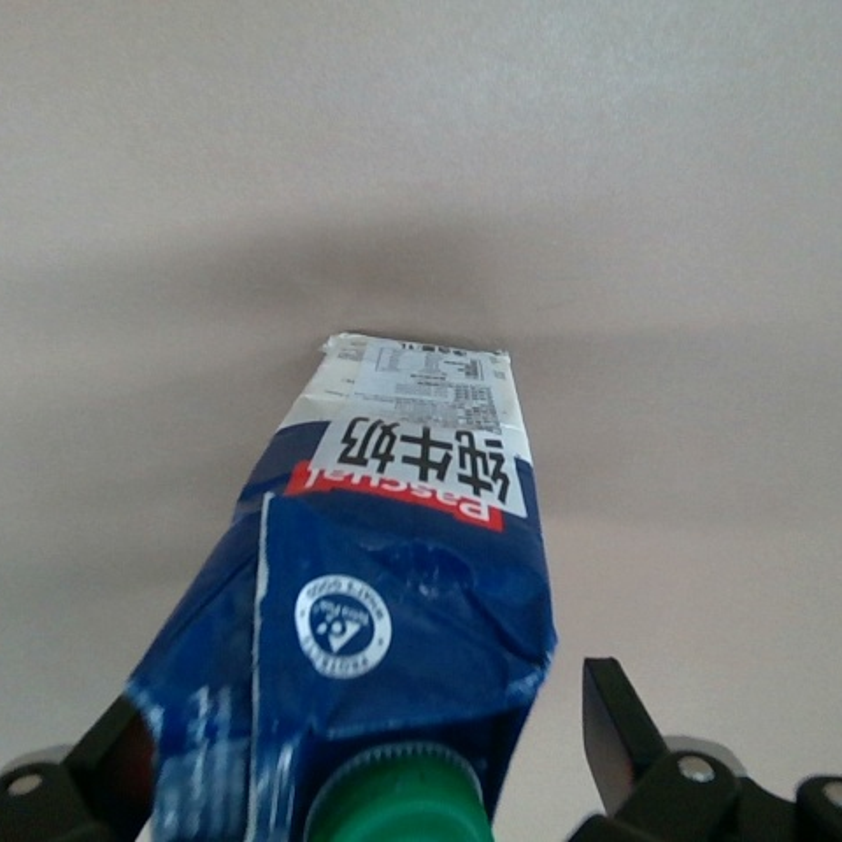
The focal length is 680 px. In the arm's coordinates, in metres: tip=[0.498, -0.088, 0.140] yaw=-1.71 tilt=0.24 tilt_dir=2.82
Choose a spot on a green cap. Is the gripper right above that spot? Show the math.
Green cap: pixel (402, 790)
Spot straight below the gripper: (415, 448)
Gap right in the image ≈ 0.009 m
Gap up in the image ≈ 0.021 m, ignoring height (the point only appears below the landing spot because of the viewpoint)
Image right, in the arm's axes = (cos(yaw), sin(yaw)) = (cos(-1.71), sin(-1.71)) = (-0.139, -0.990)
Image up, in the arm's axes = (-sin(yaw), cos(yaw)) = (0.990, -0.139)
Move = gap right · image right + gap up · image up = 0.009 · (-0.139, -0.990) + 0.021 · (0.990, -0.139) = (0.020, -0.012) m
Goal = tip + move = (0.498, -0.088) + (0.020, -0.012) = (0.518, -0.100) m
Distance to move = √(0.020² + (-0.012)²) = 0.023 m
Lined up (within 0.02 m)? 0.023 ≥ 0.02, so no
